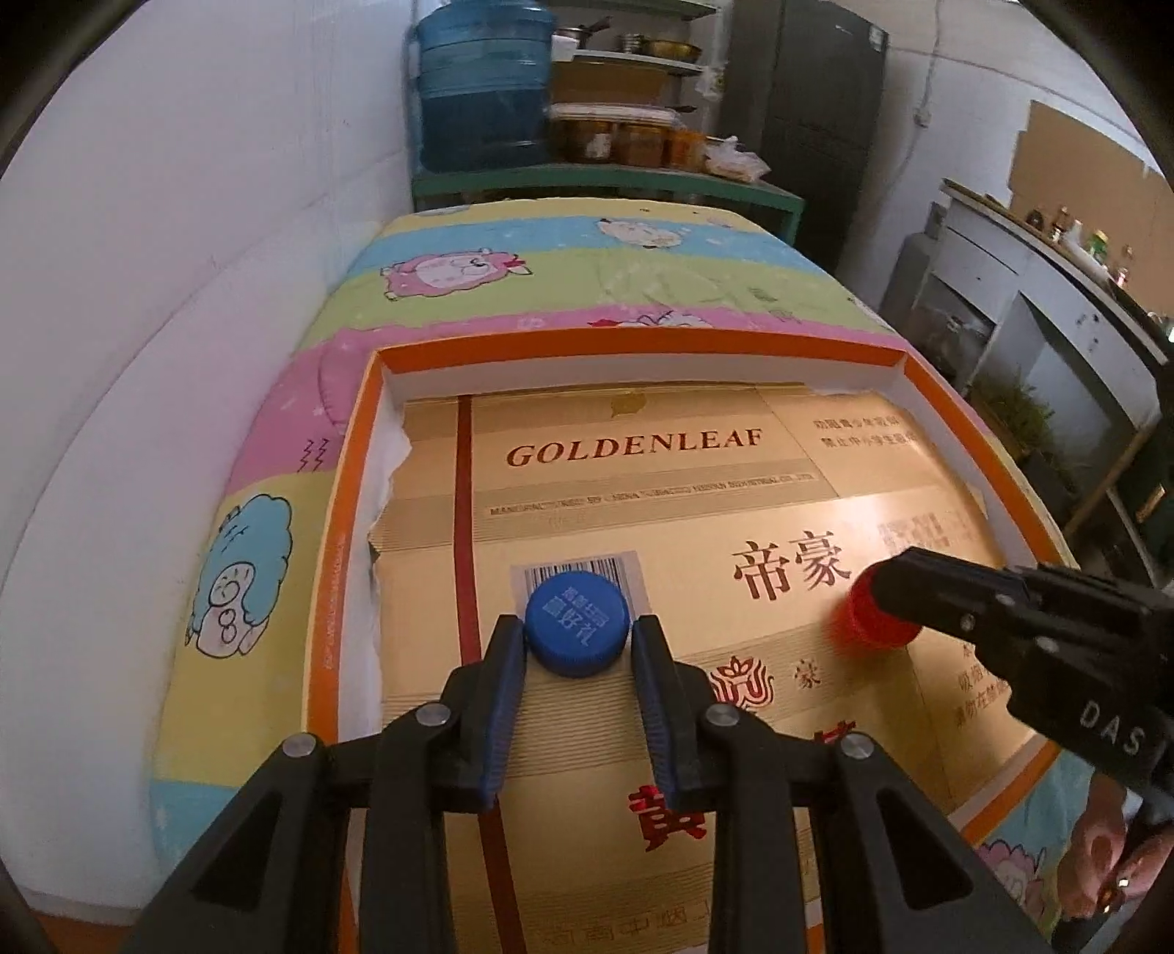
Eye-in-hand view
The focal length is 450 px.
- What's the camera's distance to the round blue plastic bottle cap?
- 5 inches
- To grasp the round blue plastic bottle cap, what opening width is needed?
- 1 inch
